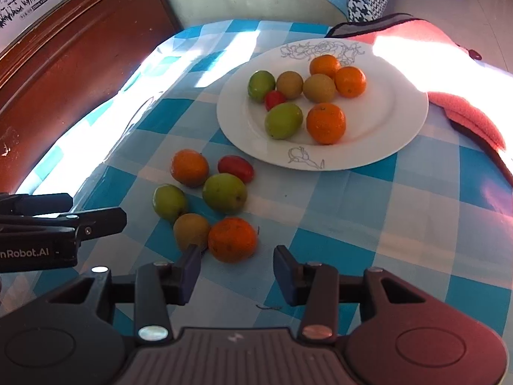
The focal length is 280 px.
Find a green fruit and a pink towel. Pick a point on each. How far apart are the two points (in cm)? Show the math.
Green fruit: at (224, 193), depth ≈ 19.6 cm
Pink towel: at (444, 58), depth ≈ 20.5 cm
Difference in the image plane ≈ 26.3 cm
Depth difference = 20.5 − 19.6 = 0.9 cm
Distance = √(difference in the image plane² + depth difference²) = √(26.3² + 0.9²) = 26.3 cm
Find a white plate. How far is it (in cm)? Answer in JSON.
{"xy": [395, 121], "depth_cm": 19.8}
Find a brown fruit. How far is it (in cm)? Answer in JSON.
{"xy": [190, 229], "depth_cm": 19.0}
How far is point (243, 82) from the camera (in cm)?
28.6
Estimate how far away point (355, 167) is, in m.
0.181
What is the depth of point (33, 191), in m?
0.329
